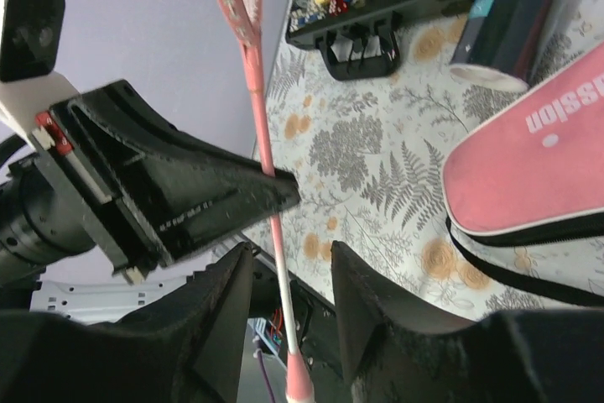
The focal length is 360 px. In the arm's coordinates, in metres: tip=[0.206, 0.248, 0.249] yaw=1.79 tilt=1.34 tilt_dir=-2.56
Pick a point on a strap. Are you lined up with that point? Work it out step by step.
Strap: at (547, 289)
Spot straight below the gripper: (557, 274)
Gap right in the picture: about -0.009 m
Gap up in the picture: about -0.011 m
Picture right, in the arm's axes = (cos(yaw), sin(yaw)) = (cos(1.79), sin(1.79)) = (-0.217, 0.976)
Picture up, in the arm's axes = (-sin(yaw), cos(yaw)) = (-0.976, -0.217)
Move = gap right * picture right + gap up * picture up = -0.009 * (-0.217, 0.976) + (-0.011) * (-0.976, -0.217) = (0.013, -0.006) m
New position = tip + move = (0.206, 0.248) + (0.013, -0.006) = (0.219, 0.242) m
Distance to move = sqrt(0.013^2 + (-0.006)^2) = 0.014 m
Lined up (within 0.02 m)? 0.014 < 0.02, so yes
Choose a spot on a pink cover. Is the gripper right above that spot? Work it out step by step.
Pink cover: at (544, 167)
Spot straight below the gripper: (557, 274)
Gap right in the picture: about 0.018 m (as if seen from straight overhead; perspective puts the point's pixel left of the landing spot)
Gap up in the picture: about 0.074 m
Picture right, in the arm's axes = (cos(yaw), sin(yaw)) = (cos(1.79), sin(1.79)) = (-0.217, 0.976)
Picture up, in the arm's axes = (-sin(yaw), cos(yaw)) = (-0.976, -0.217)
Move = gap right * picture right + gap up * picture up = 0.018 * (-0.217, 0.976) + 0.074 * (-0.976, -0.217) = (-0.076, 0.002) m
New position = tip + move = (0.206, 0.248) + (-0.076, 0.002) = (0.130, 0.250) m
Distance to move = sqrt((-0.076)^2 + 0.002^2) = 0.076 m
Lined up (within 0.02 m)? 0.076 >= 0.02, so no
